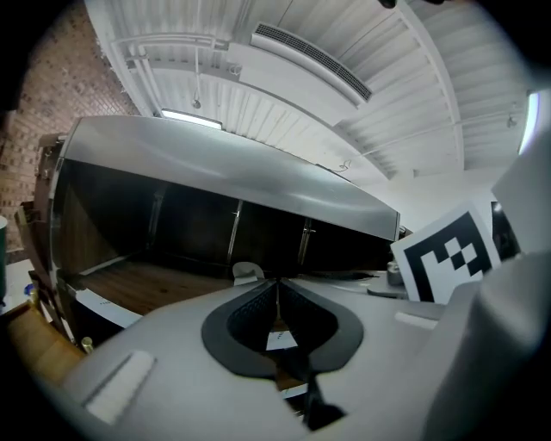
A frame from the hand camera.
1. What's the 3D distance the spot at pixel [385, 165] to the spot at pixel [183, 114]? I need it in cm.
441cm
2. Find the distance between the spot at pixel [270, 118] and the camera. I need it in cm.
213cm
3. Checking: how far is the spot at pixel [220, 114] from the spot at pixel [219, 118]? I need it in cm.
14cm
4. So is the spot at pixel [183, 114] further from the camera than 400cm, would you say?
no
